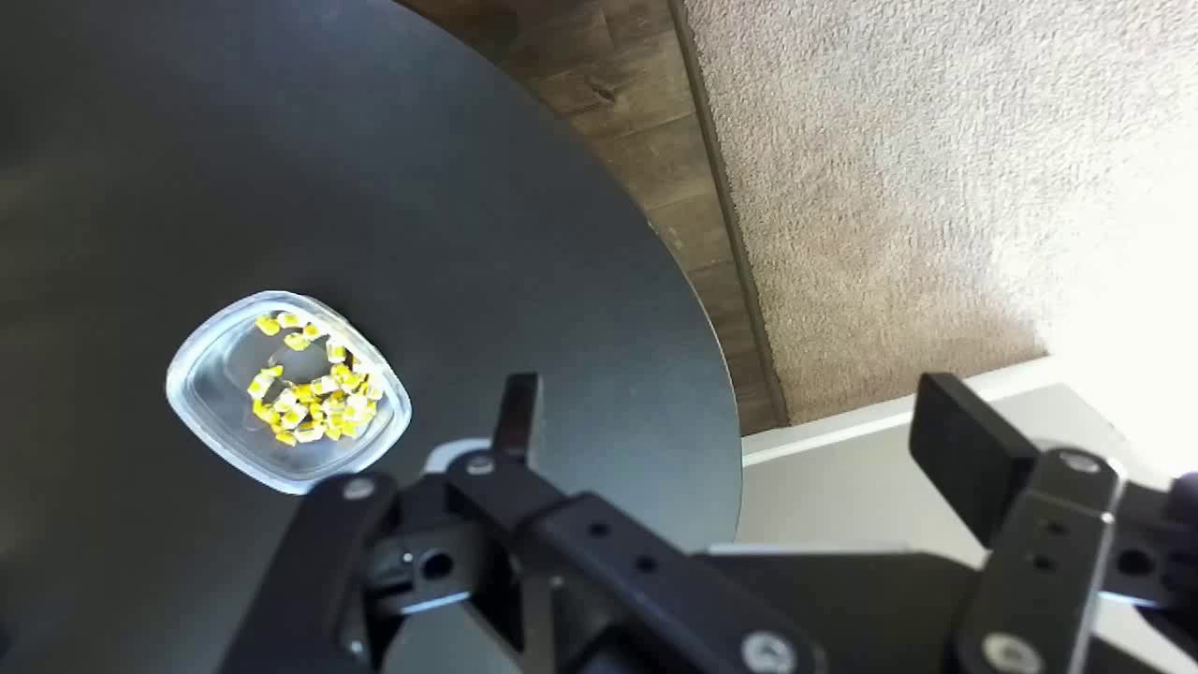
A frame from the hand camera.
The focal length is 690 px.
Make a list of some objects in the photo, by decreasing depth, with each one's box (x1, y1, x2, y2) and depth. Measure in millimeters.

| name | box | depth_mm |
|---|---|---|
| yellow and white candy | [293, 421, 326, 443] | 636 |
| yellow and white candy | [343, 393, 370, 424] | 626 |
| yellow and white candy | [247, 365, 283, 401] | 608 |
| clear plastic container | [166, 291, 412, 494] | 598 |

